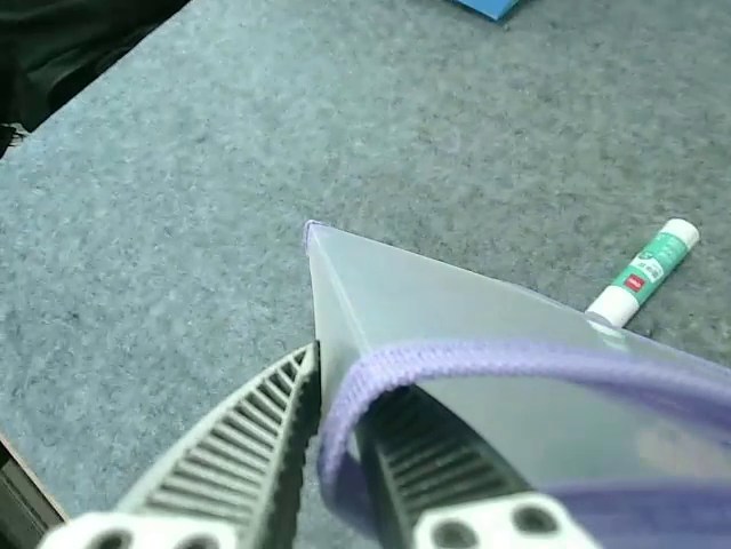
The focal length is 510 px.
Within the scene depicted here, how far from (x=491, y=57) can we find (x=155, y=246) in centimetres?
28.3

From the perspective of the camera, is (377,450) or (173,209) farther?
(173,209)

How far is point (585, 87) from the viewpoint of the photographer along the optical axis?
37.1 centimetres

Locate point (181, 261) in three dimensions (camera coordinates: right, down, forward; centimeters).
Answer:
(-12.3, -1.0, 34.7)

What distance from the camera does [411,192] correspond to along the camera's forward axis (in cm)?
35.0

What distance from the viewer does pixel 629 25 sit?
39.2cm

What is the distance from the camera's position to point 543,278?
0.31m

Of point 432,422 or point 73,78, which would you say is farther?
point 73,78

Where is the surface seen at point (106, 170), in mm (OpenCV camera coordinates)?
(-193, -79, 389)

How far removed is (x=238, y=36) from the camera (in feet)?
1.44

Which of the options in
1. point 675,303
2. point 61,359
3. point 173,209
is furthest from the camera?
point 173,209

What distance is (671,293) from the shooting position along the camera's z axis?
0.30 metres

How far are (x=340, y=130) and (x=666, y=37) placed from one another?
25.2 centimetres

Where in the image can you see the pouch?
(481, 332)

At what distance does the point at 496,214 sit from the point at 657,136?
0.404 ft

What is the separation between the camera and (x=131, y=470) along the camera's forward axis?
0.959 ft

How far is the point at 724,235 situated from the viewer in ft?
1.02

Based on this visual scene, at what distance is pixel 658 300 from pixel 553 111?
0.15 meters
